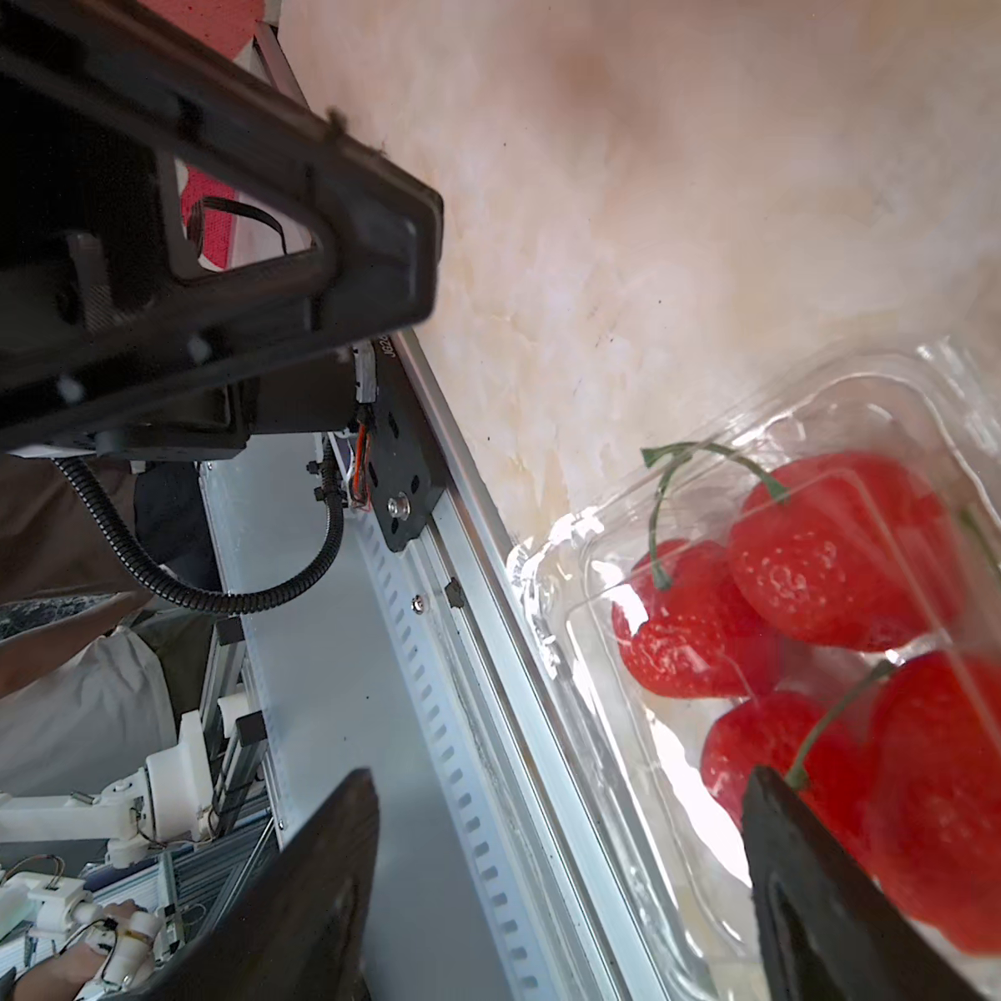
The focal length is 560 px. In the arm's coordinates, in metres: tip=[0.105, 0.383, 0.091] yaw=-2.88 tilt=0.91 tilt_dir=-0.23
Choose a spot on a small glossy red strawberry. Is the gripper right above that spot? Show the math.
Small glossy red strawberry: at (759, 735)
Spot straight below the gripper: (717, 716)
Error right in the image ≈ 0.010 m
Error up in the image ≈ -0.001 m
Image right, in the arm's axes = (cos(yaw), sin(yaw)) = (cos(-2.88), sin(-2.88)) = (-0.966, -0.259)
Image up, in the arm's axes = (-sin(yaw), cos(yaw)) = (0.259, -0.966)
Move = error right × image right + error up × image up = 0.010 × (-0.966, -0.259) + (-0.001) × (0.259, -0.966) = (-0.010, -0.002) m
Goal = tip + move = (0.105, 0.383) + (-0.010, -0.002) = (0.095, 0.381) m
Length of the move = √((-0.010)² + (-0.002)²) = 0.010 m
Lined up (within 0.02 m)? 0.010 < 0.02, so yes
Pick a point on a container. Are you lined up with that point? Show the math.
Container: at (870, 589)
Spot straight below the gripper: (717, 716)
Error right in the image ≈ 0.029 m
Error up in the image ≈ 0.033 m
Image right, in the arm's axes = (cos(yaw), sin(yaw)) = (cos(-2.88), sin(-2.88)) = (-0.966, -0.259)
Image up, in the arm's axes = (-sin(yaw), cos(yaw)) = (0.259, -0.966)
Move = error right × image right + error up × image up = 0.029 × (-0.966, -0.259) + 0.033 × (0.259, -0.966) = (-0.019, -0.039) m
Goal = tip + move = (0.105, 0.383) + (-0.019, -0.039) = (0.086, 0.344) m
Length of the move = √((-0.019)² + (-0.039)²) = 0.043 m
Lined up (within 0.02 m)? 0.043 ≥ 0.02, so no
